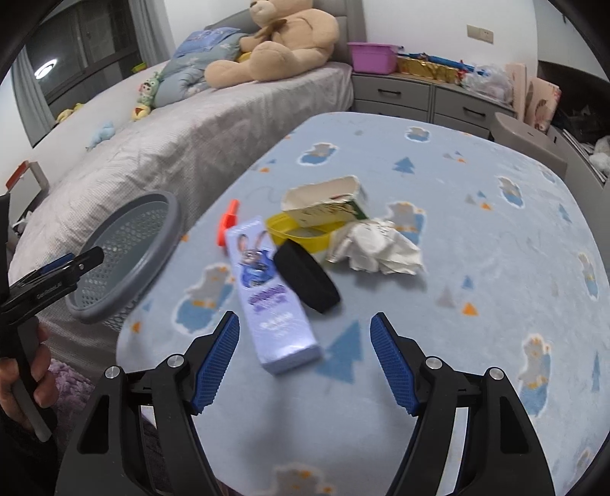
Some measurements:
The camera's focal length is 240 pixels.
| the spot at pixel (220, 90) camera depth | 86.7 cm |
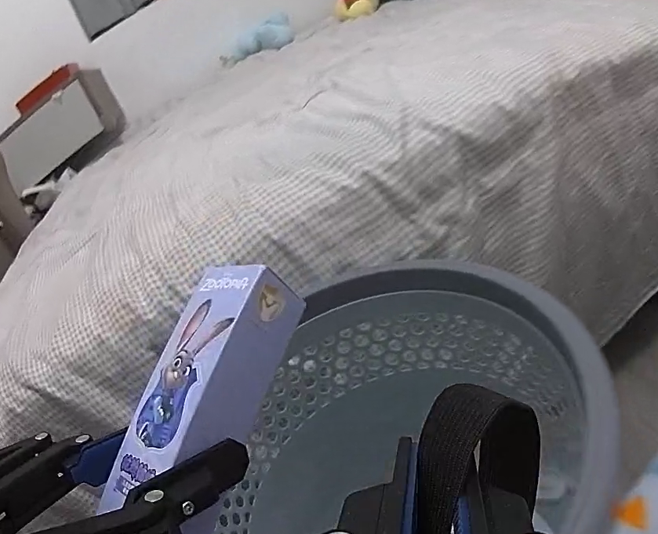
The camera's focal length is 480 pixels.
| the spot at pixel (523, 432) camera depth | 12.2 cm |
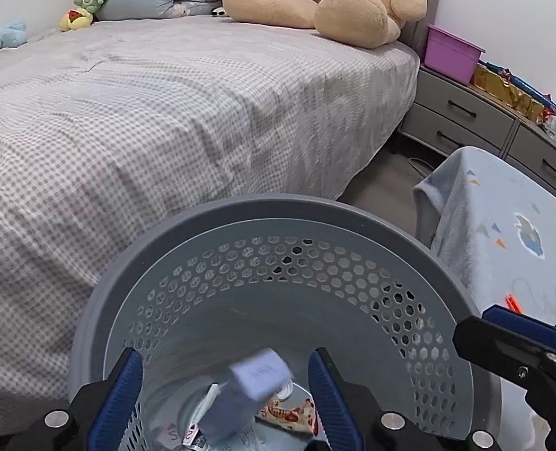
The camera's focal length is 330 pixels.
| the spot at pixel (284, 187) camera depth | 49.9 cm |
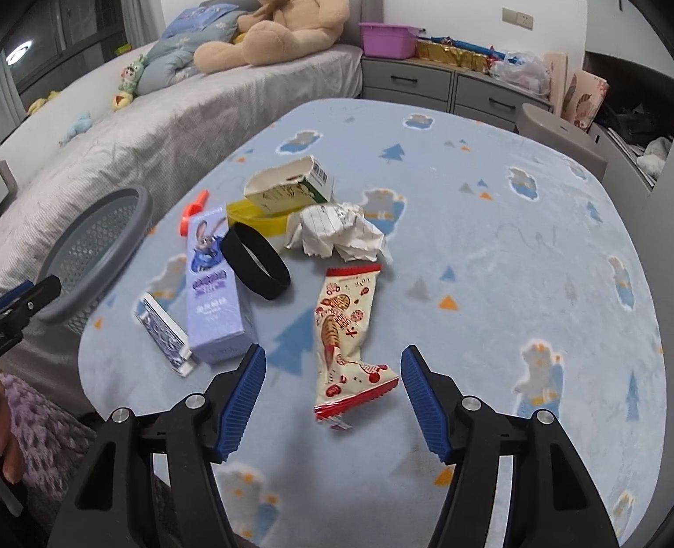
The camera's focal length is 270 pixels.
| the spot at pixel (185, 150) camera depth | 54.6 cm |
